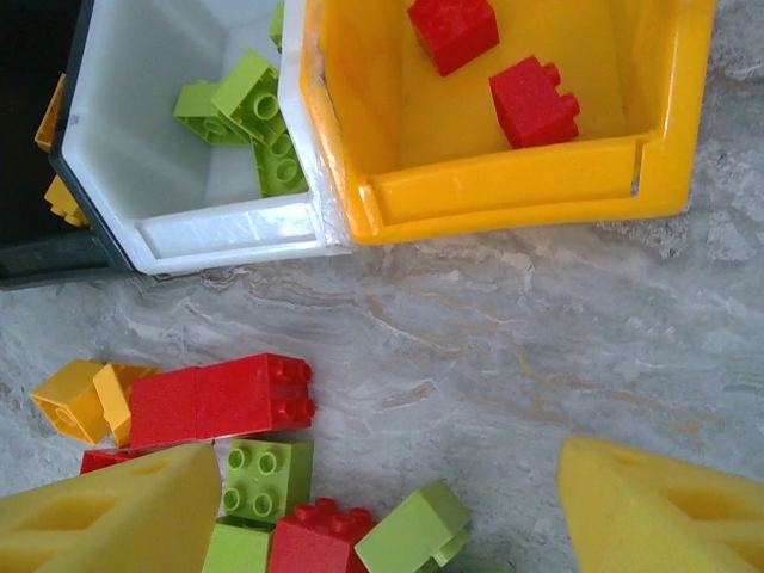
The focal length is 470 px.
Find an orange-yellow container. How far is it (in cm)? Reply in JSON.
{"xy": [451, 170], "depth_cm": 16.7}
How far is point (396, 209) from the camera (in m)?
0.178
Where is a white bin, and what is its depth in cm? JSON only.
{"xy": [179, 202], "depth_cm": 25.1}
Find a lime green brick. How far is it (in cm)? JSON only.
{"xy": [197, 114], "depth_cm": 24.4}
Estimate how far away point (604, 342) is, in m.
0.179
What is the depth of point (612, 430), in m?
0.170
